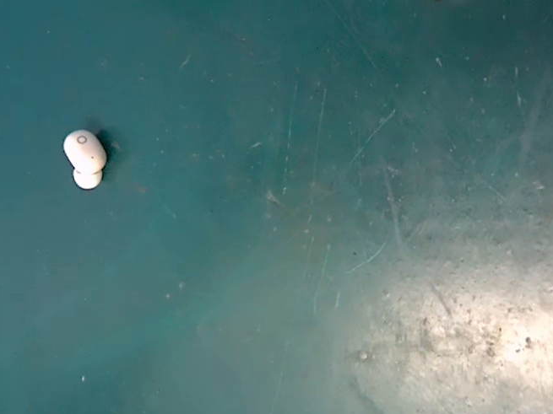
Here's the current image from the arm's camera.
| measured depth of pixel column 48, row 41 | 35.0 centimeters. |
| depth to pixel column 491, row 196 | 20.1 centimeters. |
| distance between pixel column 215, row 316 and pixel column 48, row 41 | 16.5 centimeters. |
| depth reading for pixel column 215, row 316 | 31.0 centimeters. |
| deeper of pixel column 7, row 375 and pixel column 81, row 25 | Pixel column 7, row 375. |
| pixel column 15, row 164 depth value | 38.9 centimeters. |
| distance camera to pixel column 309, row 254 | 26.4 centimeters. |
